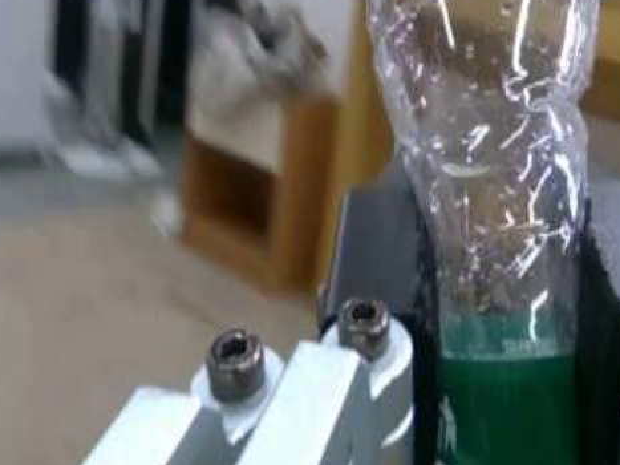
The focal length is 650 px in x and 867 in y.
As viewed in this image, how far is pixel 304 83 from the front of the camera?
187.1 cm

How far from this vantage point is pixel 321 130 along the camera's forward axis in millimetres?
1821

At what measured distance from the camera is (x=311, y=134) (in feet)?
5.918

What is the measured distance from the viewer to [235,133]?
1916 mm

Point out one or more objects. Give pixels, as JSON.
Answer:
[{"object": "green label", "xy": [507, 451]}, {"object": "bottle", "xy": [487, 51]}]
